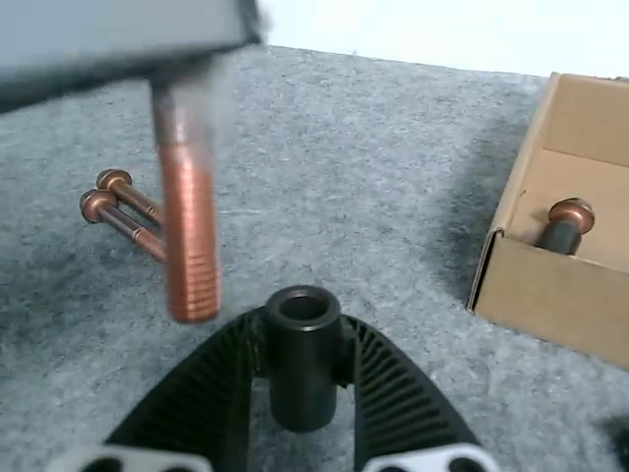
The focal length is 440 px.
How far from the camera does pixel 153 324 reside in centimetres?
20.1

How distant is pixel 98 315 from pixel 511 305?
0.602 feet

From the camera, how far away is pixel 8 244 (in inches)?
9.50

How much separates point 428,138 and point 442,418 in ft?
0.841

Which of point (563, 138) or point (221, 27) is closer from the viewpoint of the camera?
point (221, 27)

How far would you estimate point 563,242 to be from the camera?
0.210 metres

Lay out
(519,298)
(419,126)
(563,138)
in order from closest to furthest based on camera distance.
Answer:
(519,298) < (563,138) < (419,126)

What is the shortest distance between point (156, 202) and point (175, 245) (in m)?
0.206

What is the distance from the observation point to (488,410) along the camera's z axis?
168 mm

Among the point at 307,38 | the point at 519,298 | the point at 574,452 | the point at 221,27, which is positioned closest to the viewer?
the point at 221,27

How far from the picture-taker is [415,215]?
0.252 m

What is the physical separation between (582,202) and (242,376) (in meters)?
0.200

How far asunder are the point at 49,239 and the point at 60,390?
0.100 meters

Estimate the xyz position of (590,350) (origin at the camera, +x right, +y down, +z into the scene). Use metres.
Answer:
(0.108, 0.047, 0.182)

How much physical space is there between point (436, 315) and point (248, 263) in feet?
0.316

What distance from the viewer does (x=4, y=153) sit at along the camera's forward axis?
314 millimetres

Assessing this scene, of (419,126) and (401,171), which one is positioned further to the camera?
(419,126)

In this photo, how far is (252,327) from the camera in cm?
11.3

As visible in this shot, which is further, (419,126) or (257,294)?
(419,126)

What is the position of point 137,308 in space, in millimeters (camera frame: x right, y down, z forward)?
(-89, 34, 208)

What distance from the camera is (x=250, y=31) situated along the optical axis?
6.8 centimetres

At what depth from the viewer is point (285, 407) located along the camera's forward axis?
116mm

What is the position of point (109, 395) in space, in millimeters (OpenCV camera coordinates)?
(-86, 63, 176)
